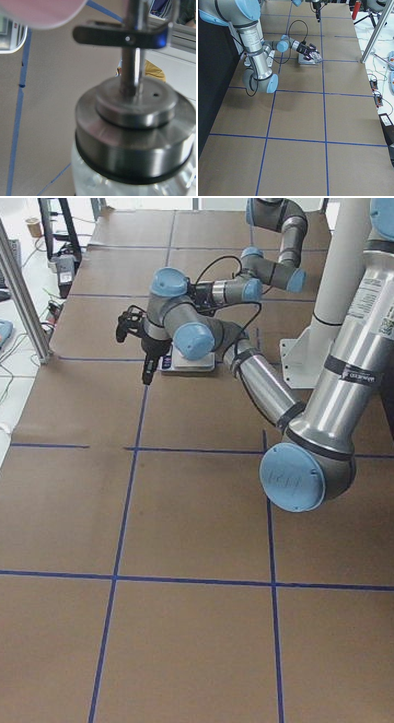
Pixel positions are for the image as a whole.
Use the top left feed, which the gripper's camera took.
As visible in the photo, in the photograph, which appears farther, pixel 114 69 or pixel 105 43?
pixel 114 69

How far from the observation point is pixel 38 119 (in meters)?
0.307

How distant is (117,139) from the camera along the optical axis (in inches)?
5.05

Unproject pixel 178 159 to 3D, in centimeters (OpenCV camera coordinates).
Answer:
(6.0, 4.6, 13.7)

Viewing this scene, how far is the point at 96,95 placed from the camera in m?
0.152

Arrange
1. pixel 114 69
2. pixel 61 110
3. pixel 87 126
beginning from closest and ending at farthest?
pixel 87 126 → pixel 61 110 → pixel 114 69

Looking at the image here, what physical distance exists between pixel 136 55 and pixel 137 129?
0.052 metres

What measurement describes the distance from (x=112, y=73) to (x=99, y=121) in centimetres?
44.4

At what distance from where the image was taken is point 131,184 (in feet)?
0.433

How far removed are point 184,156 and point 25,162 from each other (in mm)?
265

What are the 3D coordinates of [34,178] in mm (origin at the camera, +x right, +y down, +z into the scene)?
(-121, 154, 367)

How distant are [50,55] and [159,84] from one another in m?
0.171

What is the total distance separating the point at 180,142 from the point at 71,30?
0.240 meters

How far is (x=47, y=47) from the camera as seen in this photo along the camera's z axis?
263mm

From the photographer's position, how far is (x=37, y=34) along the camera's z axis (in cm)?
23.7

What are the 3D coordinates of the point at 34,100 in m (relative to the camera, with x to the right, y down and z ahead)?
(-0.093, 0.004, 0.280)

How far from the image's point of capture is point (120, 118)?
132 millimetres

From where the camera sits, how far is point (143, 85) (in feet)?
0.529

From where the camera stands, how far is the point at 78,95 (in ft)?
1.354

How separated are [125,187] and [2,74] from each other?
0.172 meters

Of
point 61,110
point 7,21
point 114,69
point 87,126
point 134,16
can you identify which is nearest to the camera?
point 134,16

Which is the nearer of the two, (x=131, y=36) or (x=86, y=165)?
(x=131, y=36)

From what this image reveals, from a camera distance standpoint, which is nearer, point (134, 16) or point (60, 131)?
point (134, 16)
